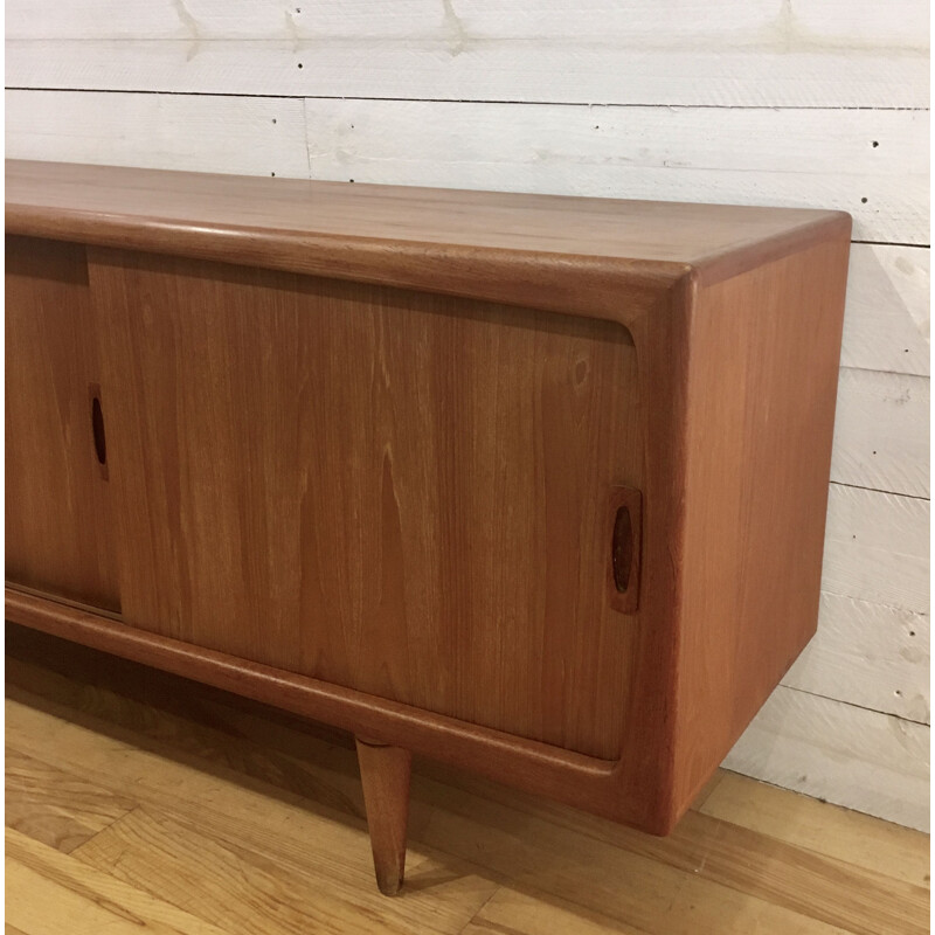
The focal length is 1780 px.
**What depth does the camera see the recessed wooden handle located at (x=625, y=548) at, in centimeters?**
172.1

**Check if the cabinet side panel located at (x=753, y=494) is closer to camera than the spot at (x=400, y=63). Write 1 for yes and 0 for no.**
1

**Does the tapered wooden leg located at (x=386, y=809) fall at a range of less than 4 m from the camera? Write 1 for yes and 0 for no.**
1

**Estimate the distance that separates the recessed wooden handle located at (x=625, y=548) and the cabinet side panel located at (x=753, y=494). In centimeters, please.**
19.2

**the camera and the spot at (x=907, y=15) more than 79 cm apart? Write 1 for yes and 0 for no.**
1

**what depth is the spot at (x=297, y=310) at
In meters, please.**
1.829

